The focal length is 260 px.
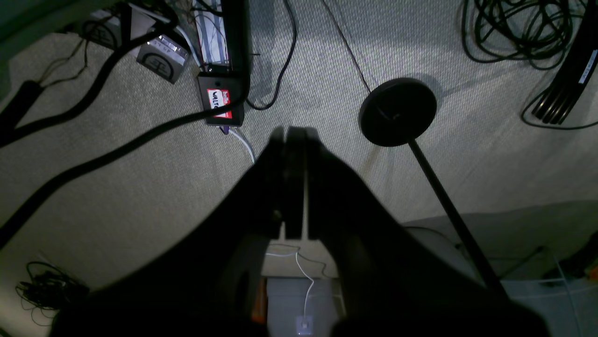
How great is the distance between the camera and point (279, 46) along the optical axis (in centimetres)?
45.9

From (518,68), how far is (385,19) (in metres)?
0.310

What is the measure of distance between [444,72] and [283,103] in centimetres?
33.0

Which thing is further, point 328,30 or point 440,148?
point 440,148

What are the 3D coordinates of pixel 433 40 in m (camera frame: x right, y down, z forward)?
(0.246, -0.236, 0.467)

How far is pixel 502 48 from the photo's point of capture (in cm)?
48.6

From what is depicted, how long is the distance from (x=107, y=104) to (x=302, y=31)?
0.416 m

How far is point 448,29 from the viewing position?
456 millimetres

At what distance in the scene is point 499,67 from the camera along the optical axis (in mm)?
511

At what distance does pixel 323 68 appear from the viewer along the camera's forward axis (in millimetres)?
491

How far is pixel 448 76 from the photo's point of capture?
20.36 inches

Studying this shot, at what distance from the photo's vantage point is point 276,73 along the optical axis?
493 mm

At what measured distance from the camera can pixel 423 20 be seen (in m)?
0.443

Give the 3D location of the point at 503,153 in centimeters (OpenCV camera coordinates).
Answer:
(53.9, -4.1, 67.2)

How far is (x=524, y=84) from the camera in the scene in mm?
540

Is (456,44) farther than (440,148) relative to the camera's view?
No

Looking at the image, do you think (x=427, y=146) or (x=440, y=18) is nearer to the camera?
(x=440, y=18)

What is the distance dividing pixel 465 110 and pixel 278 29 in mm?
447

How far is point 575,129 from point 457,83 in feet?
1.266

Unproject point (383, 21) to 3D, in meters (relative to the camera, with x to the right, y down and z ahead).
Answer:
(0.146, -0.254, 0.441)

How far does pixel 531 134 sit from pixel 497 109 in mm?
147
